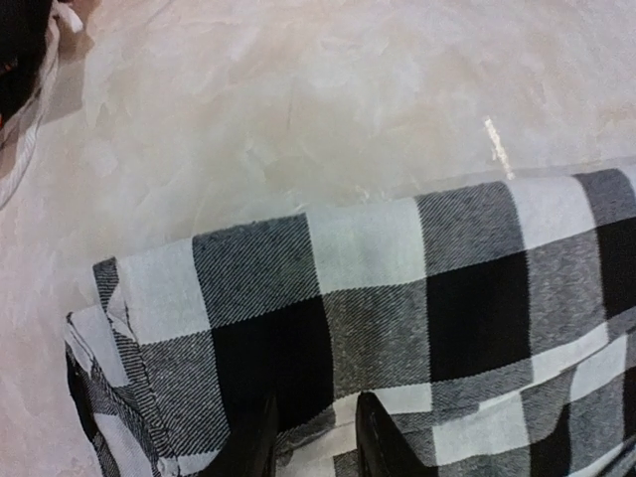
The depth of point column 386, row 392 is 11.1 cm.
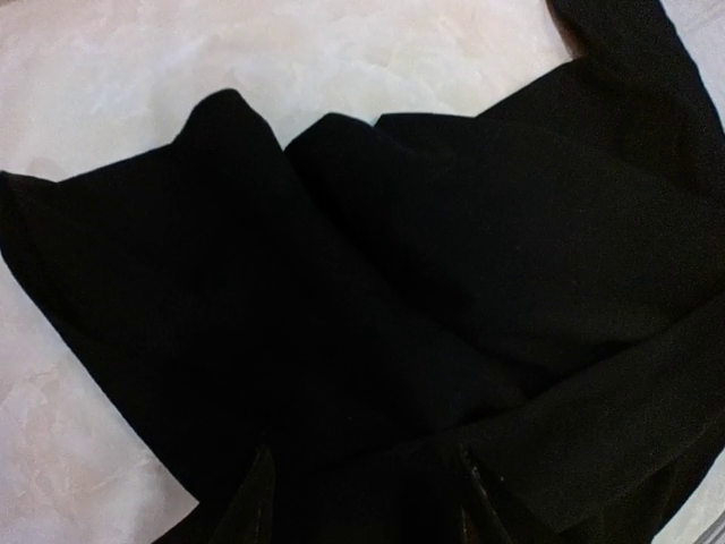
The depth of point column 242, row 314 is 10.9 cm.
